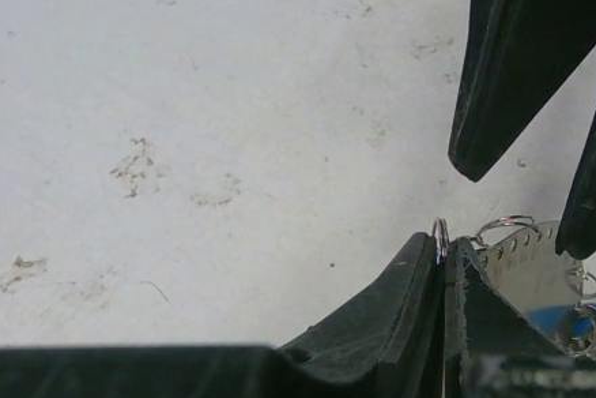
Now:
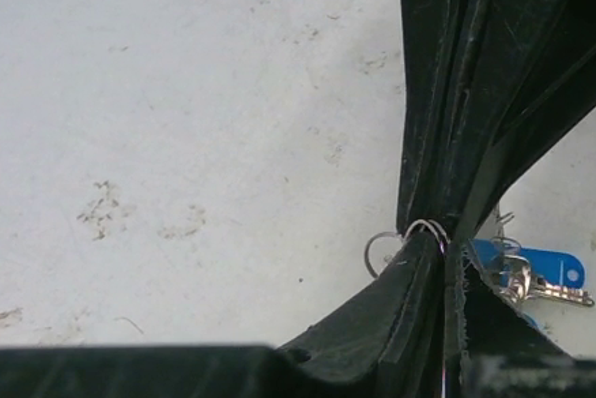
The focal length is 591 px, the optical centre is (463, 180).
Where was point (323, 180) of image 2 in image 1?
[363, 164]
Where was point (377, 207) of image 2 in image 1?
[416, 199]
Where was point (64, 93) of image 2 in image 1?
[108, 41]
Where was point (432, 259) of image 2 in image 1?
on the gripper
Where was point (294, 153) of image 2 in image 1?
[336, 132]
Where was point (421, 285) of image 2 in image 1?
on the gripper
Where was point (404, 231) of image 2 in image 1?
moved
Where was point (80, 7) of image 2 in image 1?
out of view
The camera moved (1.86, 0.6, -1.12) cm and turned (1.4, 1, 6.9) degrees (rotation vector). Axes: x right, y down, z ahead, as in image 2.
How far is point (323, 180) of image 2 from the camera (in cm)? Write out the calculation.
Same point in image 1: (363, 164)
Lens distortion: small
Without the rotation = (363, 164) rotated by (-1.4, -1, -6.9) degrees = (352, 191)
Disparity in x = 352 - 323 = 29 px
Pixels from centre = 352 - 463 = -111 px
Depth = (focal length * move right - pixels from centre * move ahead) / disparity = (591 * 1.86 - (-111) * (-1.12)) / 29 = (1099.26 - 124.32) / 29 = 974.94 / 29 = 33.6 cm
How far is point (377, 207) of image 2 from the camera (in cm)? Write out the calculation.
Same point in image 1: (416, 199)
Lens distortion: small
Without the rotation = (416, 199) rotated by (-1.4, -1, -6.9) degrees = (409, 220)
Disparity in x = 409 - 377 = 32 px
Pixels from centre = 409 - 463 = -54 px
Depth = (focal length * move right - pixels from centre * move ahead) / disparity = (591 * 1.86 - (-54) * (-1.12)) / 32 = (1099.26 - 60.48) / 32 = 1038.78 / 32 = 32.5 cm
